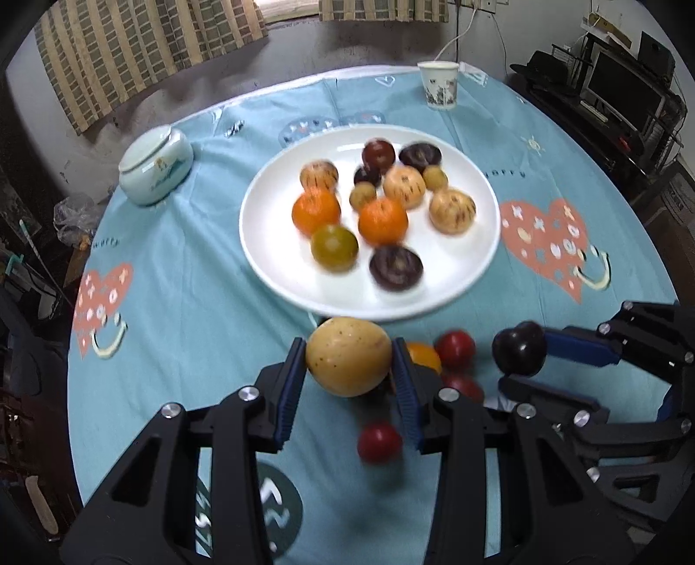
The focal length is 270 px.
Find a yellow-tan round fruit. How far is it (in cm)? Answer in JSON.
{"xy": [347, 356], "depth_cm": 10.2}
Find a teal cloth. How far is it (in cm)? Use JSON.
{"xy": [183, 279], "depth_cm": 25.3}
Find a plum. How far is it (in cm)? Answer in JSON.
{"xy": [518, 354], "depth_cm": 10.2}
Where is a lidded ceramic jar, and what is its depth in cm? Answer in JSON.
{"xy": [153, 165], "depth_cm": 28.3}
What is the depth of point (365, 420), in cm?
17.9
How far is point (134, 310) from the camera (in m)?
0.235
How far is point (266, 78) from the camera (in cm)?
79.2
